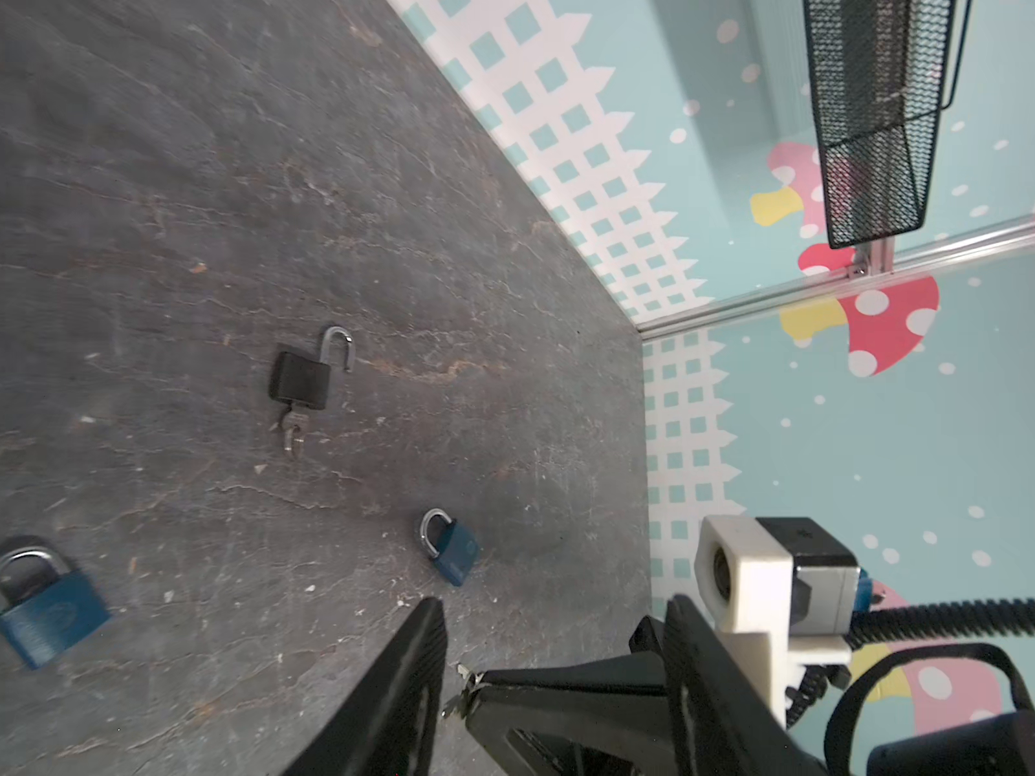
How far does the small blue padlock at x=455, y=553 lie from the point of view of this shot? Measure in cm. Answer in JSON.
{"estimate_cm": 35.4}
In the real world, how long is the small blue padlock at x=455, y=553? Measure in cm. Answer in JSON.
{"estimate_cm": 5.7}
